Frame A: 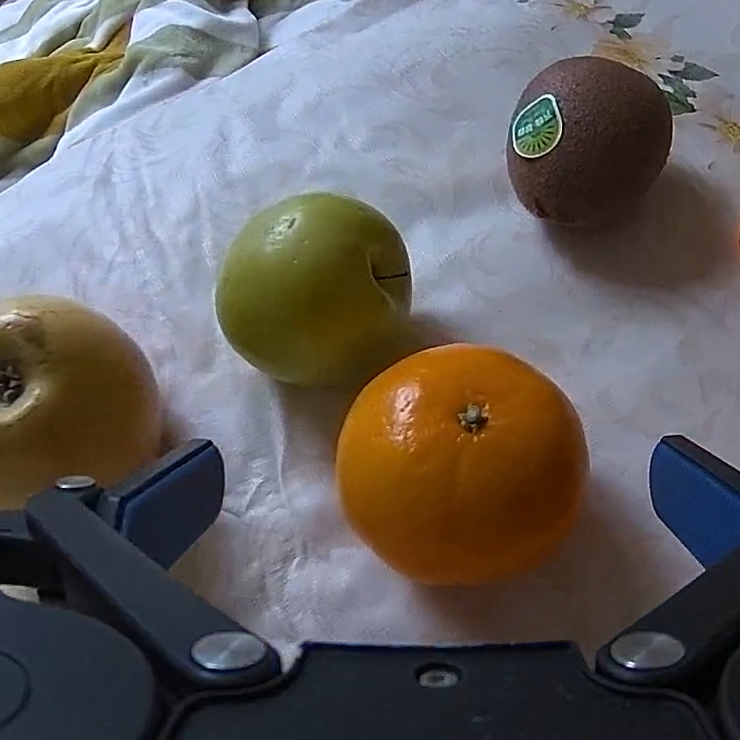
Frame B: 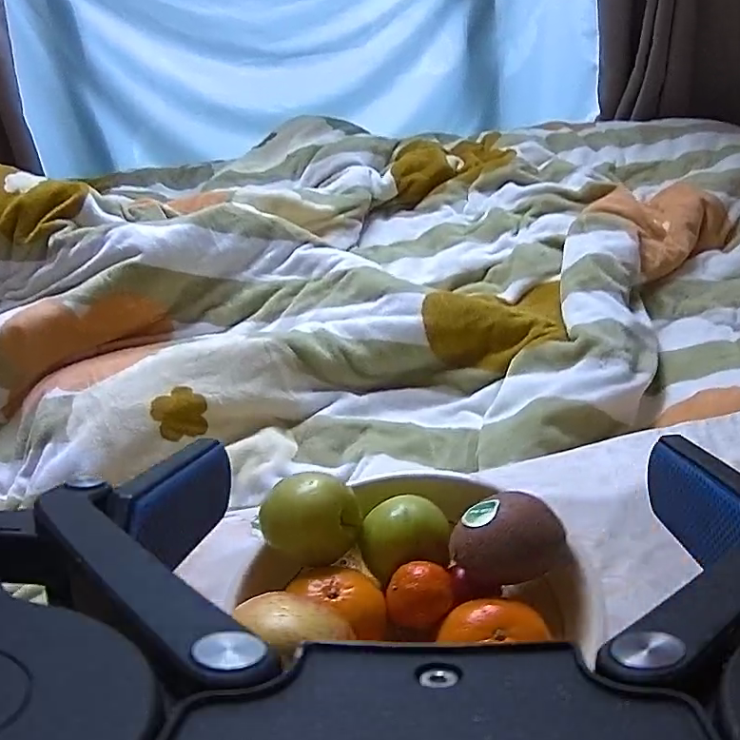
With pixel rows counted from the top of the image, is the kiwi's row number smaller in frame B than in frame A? no
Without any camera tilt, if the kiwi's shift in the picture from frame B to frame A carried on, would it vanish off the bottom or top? top
